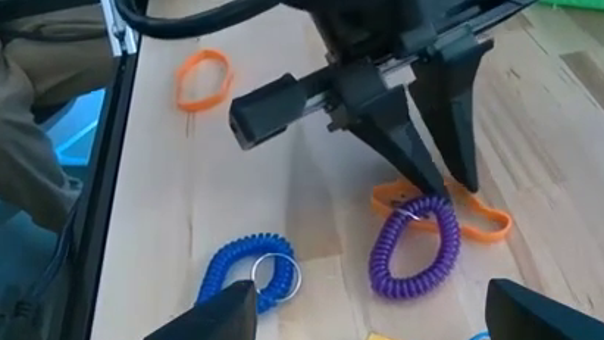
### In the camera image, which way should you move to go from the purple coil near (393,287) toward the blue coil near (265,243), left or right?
left

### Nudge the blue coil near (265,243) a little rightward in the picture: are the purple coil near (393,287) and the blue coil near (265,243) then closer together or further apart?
closer together

